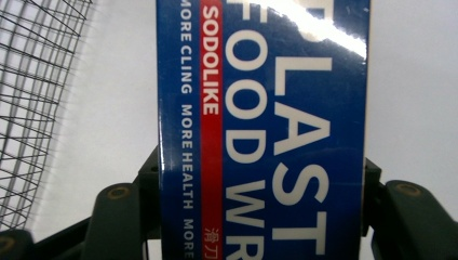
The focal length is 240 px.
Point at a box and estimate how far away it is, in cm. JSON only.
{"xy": [259, 108], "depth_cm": 5.3}
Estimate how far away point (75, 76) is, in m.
0.180
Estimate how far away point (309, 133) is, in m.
0.053
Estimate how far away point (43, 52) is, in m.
0.180
